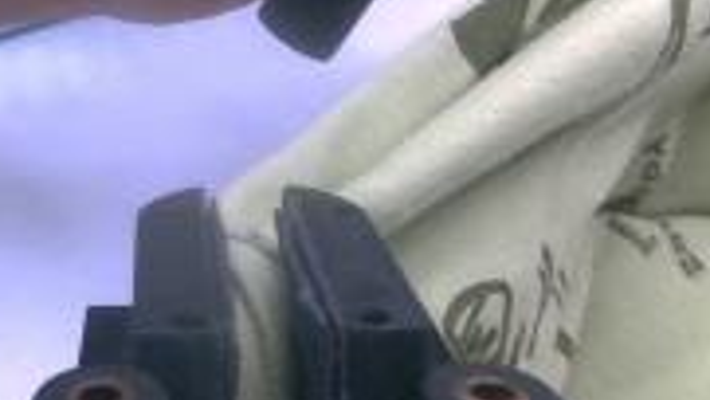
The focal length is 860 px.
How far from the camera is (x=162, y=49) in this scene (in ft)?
1.02

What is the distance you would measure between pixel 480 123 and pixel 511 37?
2.4cm

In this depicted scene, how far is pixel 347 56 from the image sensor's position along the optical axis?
0.32 meters

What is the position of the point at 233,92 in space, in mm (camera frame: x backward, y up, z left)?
(-295, 38, 43)

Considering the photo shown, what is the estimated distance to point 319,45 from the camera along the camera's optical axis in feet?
0.79

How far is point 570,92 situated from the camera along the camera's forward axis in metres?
0.13

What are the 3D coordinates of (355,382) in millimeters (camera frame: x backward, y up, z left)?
(-78, -16, 0)

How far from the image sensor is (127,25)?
321mm

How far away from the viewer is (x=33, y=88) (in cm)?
28.7

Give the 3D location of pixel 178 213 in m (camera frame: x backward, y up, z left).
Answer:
(-0.106, -0.002, 0.022)

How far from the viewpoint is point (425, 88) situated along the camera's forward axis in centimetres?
13.5

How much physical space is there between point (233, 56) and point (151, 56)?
30 millimetres

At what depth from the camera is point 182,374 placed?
75 mm

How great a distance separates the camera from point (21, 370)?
0.20 meters

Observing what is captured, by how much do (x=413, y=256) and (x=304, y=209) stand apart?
0.03 meters

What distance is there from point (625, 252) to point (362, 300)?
14.4 cm
